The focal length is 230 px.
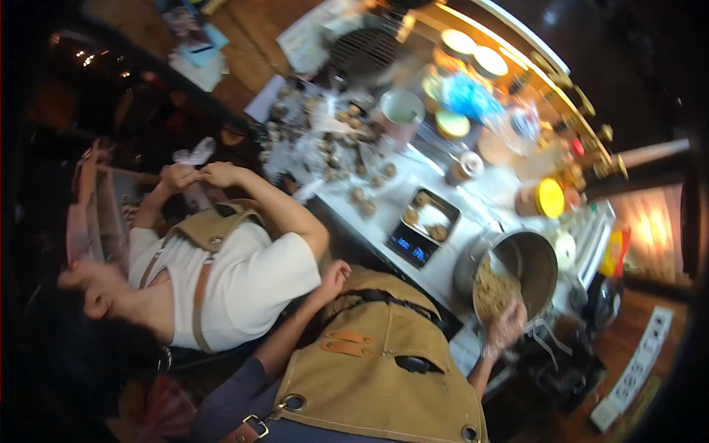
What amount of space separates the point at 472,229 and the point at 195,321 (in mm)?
677

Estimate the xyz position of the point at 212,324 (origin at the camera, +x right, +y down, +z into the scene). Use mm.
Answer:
(-202, 146, 254)

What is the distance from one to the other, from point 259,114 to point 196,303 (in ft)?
1.874

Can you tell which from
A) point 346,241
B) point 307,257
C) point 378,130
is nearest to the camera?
point 307,257

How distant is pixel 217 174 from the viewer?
0.385 metres

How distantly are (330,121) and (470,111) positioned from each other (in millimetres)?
352

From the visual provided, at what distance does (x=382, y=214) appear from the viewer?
0.613 metres

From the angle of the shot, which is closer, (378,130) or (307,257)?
(307,257)

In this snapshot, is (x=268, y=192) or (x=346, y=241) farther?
(x=346, y=241)

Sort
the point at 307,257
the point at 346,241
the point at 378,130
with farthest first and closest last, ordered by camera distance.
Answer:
the point at 346,241 → the point at 378,130 → the point at 307,257

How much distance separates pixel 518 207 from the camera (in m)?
0.549

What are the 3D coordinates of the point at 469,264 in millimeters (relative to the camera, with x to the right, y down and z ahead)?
(279, 105, 493)

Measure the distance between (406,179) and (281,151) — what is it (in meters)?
0.364

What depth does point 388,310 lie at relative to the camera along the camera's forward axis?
0.367 meters

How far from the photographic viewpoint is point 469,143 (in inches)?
20.76

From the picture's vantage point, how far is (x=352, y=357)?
9.65 inches

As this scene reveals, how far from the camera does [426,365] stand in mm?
242

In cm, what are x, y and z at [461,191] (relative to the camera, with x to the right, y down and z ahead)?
(30.6, -8.6, 59.4)

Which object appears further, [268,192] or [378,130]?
[378,130]

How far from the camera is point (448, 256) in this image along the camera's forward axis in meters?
0.593

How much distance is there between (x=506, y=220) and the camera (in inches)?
22.56

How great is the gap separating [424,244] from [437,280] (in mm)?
119

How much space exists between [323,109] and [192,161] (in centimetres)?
33.4
